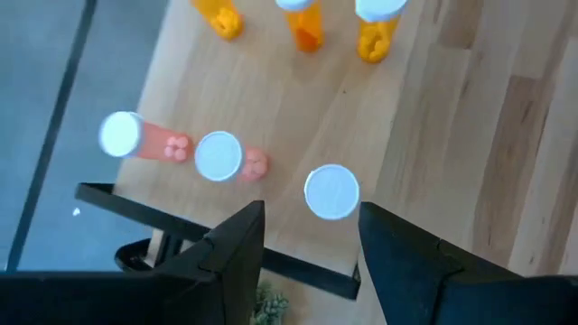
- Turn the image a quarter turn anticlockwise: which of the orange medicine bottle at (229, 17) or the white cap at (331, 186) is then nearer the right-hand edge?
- the white cap
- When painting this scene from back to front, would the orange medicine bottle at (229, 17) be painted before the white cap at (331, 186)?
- yes
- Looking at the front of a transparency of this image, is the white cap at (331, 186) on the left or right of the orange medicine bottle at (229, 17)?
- right
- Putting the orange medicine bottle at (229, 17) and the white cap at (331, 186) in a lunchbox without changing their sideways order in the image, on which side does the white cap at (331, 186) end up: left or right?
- right
